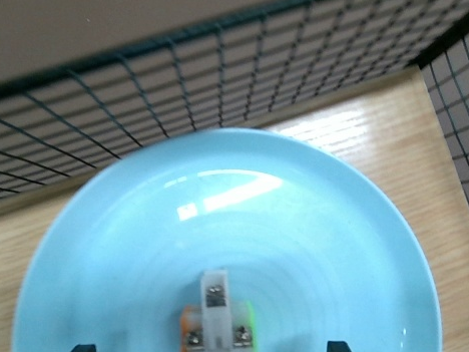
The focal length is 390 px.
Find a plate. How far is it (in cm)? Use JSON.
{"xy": [314, 246], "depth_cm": 18.9}
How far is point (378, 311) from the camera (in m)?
0.19
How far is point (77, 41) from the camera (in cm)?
34.2
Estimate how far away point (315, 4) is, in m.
0.10
